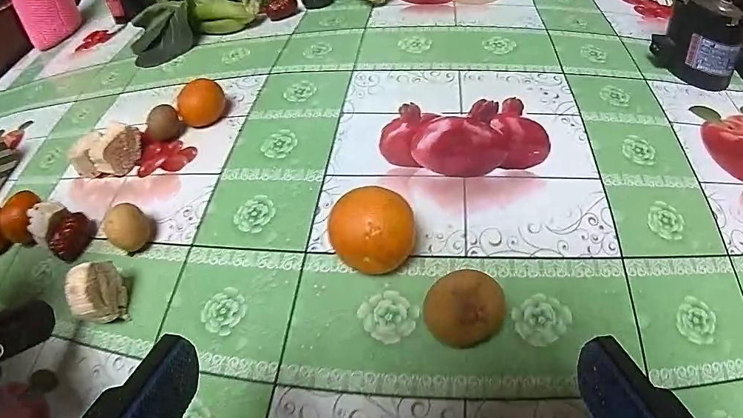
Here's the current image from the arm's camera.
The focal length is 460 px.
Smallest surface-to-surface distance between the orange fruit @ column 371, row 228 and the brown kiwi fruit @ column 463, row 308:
1.6 cm
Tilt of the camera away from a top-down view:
42°
